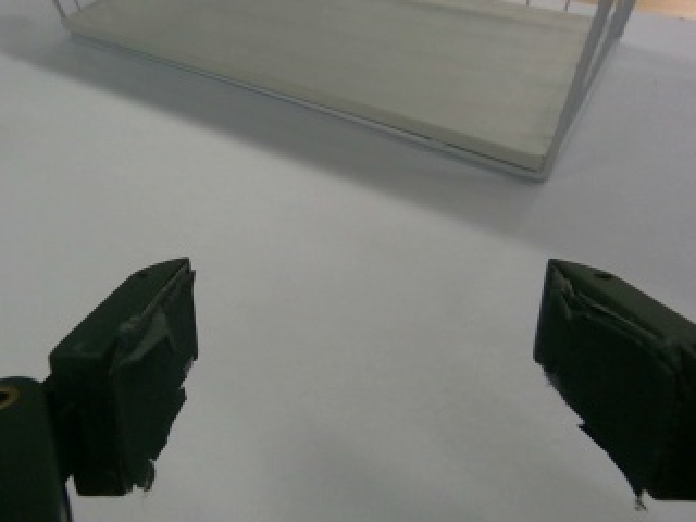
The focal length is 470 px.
Find the depth of the basket at column 499, row 109. Report lengths in inches. Digits only.
Answer:
10.4
How far is the surface at column 144, row 246 from where the picture was taken, in inches? Digits only.
Answer:
9.3
Which has the lower depth value, the surface at column 647, row 33 or the surface at column 431, row 466?
Answer:
surface at column 431, row 466
Along the viewing direction, how far away is the surface at column 1, row 190, in inches? Digits only.
Answer:
10.6
